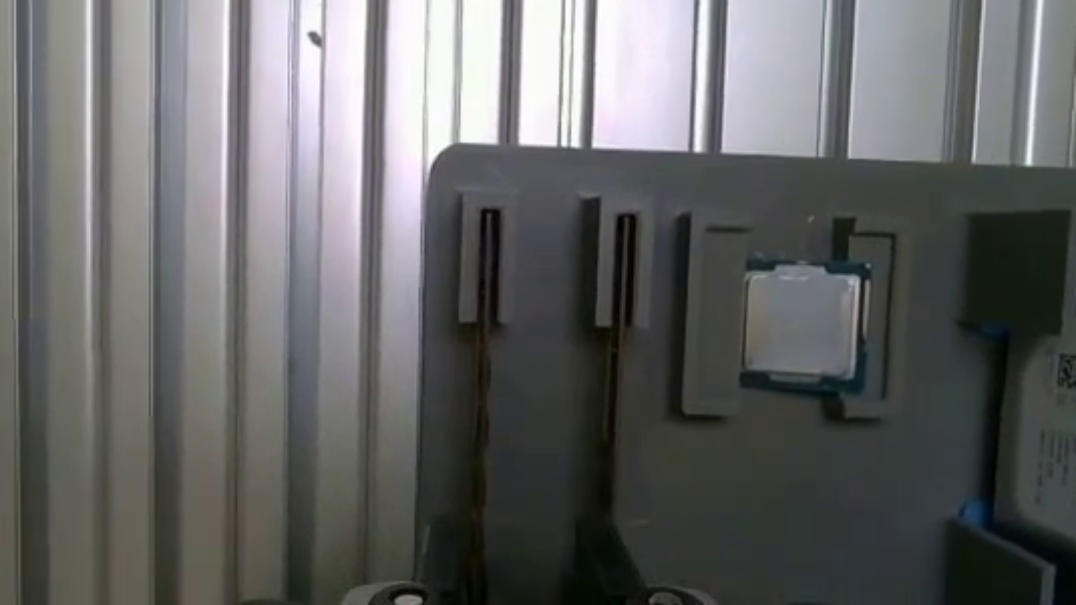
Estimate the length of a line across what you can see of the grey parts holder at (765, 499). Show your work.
Real span ≈ 17.3 cm
Opposite edges: (421, 429), (992, 449)
Apparent span = √((992 - 421)² + (449 - 429)²) = 571 px
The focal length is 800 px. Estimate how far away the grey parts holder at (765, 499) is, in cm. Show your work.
Depth = focal length · real span / apparent span = 800 · 17.3 / 571 = 24.2 cm
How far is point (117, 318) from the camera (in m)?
0.236
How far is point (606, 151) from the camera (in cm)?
23.0
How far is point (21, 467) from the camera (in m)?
0.238
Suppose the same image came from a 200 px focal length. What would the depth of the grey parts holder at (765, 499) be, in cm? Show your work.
Depth = focal length · real span / apparent span = 200 · 17.3 / 571 = 6.1 cm
